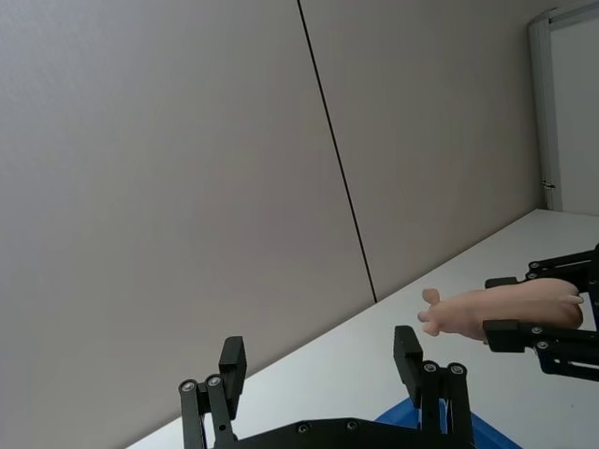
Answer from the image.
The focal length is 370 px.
Operator: i need the depth for the surface at x=530, y=120
A. 0.72m
B. 1.38m
Robot: A
Operator: Find the distance between the surface at x=489, y=64 and the camera.
A. 0.65m
B. 0.96m
Robot: A
Operator: How much distance separates the camera from the surface at x=155, y=26?
A. 0.41m
B. 0.10m
C. 0.21m
Robot: A
Operator: camera to the surface at x=200, y=242 distance pls
A. 0.47m
B. 0.33m
C. 0.23m
D. 0.67m
Robot: A
Operator: What's the straight distance from the surface at x=200, y=242 over to the surface at x=530, y=120?
A. 1.14m
B. 0.67m
Robot: B
Operator: Estimate depth: the surface at x=407, y=346.
A. 0.16m
B. 0.24m
Robot: A
